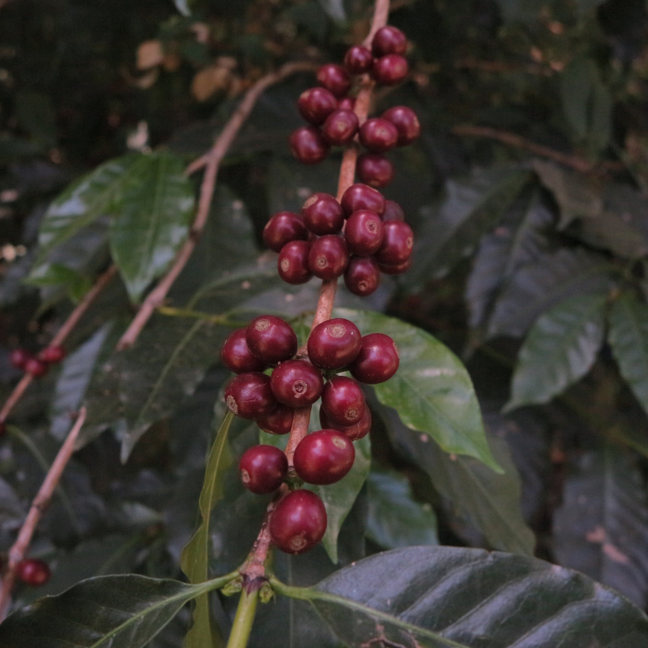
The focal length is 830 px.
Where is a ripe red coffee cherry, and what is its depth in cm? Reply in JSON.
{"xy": [297, 521], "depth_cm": 18.6}
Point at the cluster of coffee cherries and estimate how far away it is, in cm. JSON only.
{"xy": [295, 394], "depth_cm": 19.4}
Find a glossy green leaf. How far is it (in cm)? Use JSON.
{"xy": [429, 387], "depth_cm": 25.0}
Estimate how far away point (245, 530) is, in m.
0.247
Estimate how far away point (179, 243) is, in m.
0.324
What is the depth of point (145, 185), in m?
0.346
